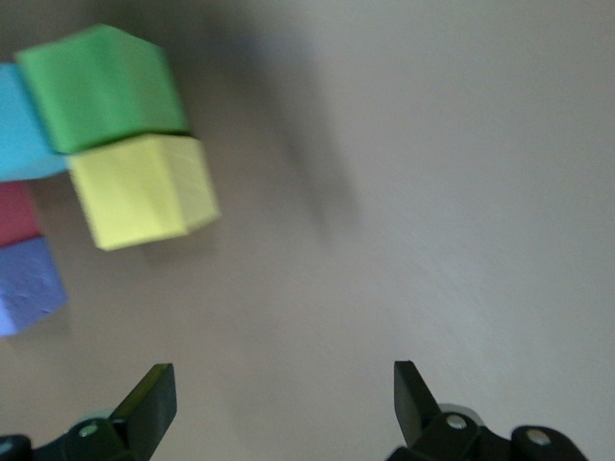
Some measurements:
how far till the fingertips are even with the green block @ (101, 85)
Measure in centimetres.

approx. 7.2 cm

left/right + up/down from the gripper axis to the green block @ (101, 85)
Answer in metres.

0.112 m to the left / 0.139 m up

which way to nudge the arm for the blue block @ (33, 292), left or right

left

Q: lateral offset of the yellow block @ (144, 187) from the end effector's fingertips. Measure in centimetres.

8.7 cm to the left

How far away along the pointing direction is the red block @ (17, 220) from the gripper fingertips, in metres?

approx. 0.135 m

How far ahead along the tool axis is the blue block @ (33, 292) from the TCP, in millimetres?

approx. 127 mm

